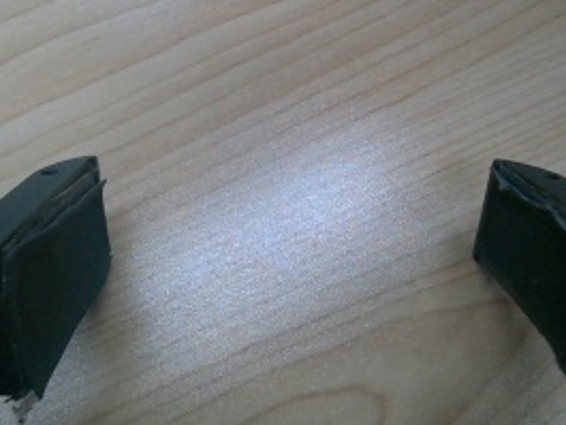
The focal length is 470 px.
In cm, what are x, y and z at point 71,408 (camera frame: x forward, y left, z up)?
(9.0, 4.1, -3.8)

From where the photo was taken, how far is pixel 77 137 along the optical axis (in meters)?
0.11

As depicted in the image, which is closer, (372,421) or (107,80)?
(372,421)

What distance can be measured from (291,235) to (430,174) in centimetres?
3.9

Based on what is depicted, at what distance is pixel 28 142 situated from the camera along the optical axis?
112 mm

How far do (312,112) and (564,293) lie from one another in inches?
2.84

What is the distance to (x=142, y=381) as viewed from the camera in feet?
0.30

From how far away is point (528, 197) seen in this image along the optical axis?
77mm

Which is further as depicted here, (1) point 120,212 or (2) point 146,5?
(2) point 146,5

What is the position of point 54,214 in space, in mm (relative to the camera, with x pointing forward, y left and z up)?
(77, 39, 0)

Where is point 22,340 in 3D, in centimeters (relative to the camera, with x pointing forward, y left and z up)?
(6.7, 3.9, -1.9)

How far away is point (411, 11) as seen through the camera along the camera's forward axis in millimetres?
138

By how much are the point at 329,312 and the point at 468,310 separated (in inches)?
1.20

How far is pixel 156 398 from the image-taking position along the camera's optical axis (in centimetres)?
9.2

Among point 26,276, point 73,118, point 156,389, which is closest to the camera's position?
point 26,276

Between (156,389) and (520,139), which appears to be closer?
(156,389)

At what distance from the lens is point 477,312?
10.3cm

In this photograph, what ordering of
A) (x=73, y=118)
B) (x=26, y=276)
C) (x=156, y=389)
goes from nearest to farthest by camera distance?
1. (x=26, y=276)
2. (x=156, y=389)
3. (x=73, y=118)

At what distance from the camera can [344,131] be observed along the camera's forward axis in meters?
0.12

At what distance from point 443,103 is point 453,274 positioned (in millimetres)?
47

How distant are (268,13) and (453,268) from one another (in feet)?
0.28

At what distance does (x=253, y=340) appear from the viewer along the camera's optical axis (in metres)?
0.10

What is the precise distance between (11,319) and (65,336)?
0.01m
